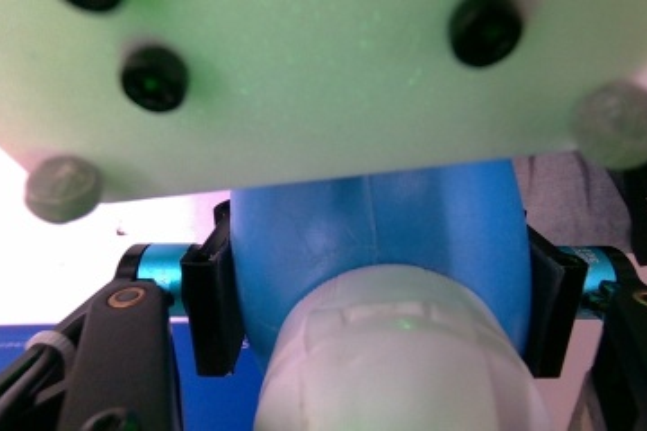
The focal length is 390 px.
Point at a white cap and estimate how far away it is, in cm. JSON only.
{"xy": [390, 358], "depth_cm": 5.3}
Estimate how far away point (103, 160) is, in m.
0.061
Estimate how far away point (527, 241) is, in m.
0.085
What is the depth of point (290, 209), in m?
0.076
